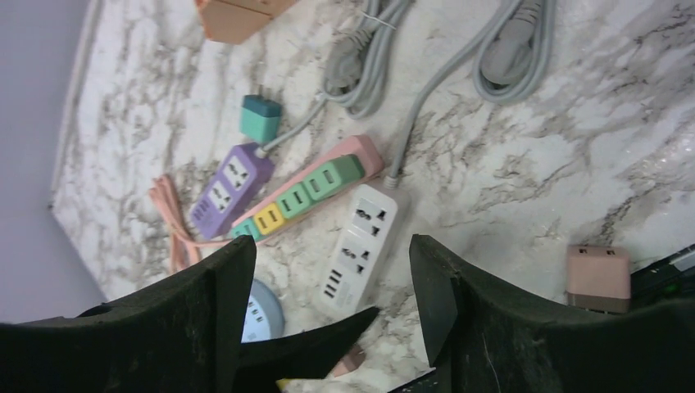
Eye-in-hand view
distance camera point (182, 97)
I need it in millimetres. Roughly 503 millimetres.
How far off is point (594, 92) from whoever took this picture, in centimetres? Roughly 26.4 centimetres.
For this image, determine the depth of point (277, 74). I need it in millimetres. Roughly 409 millimetres.
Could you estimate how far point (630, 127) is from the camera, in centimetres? Roughly 25.8 centimetres.
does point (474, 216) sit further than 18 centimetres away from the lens Yes.
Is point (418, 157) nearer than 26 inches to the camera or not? Yes.
